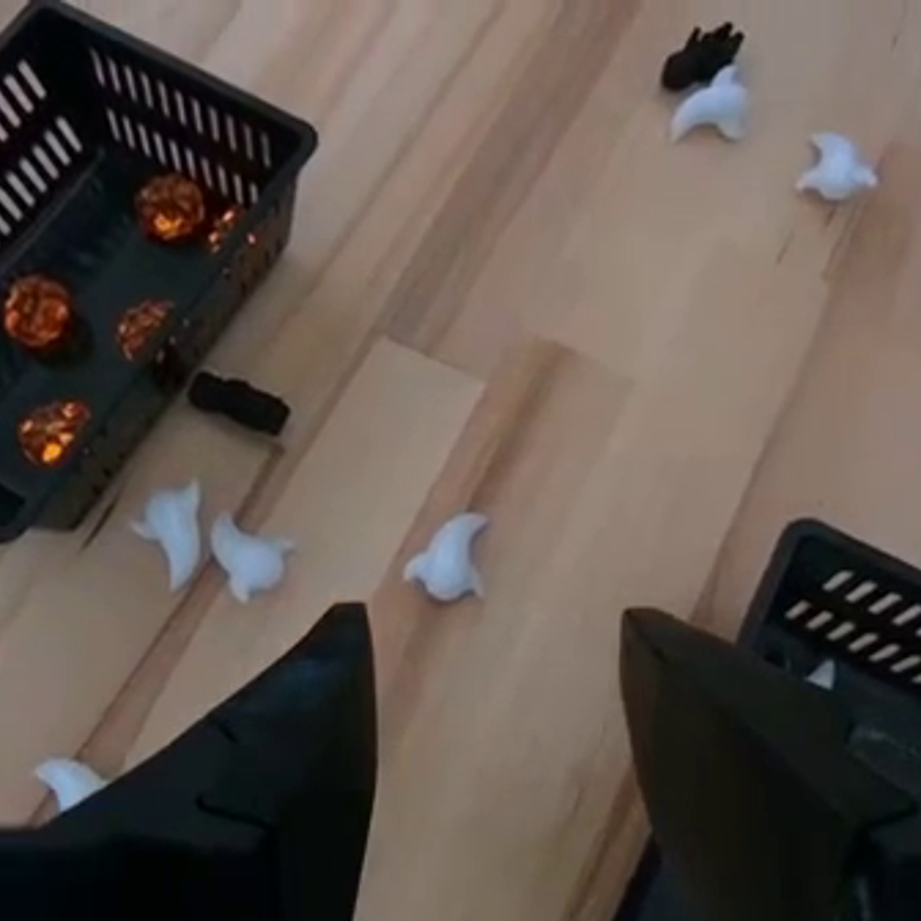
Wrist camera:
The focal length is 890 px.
| the orange rounded decoration at column 168, row 204 width (real) | 0.025 m |
| the orange rounded decoration at column 168, row 204 observed depth | 0.315 m |
| the white ghost at column 442, row 566 range from camera | 0.275 m |
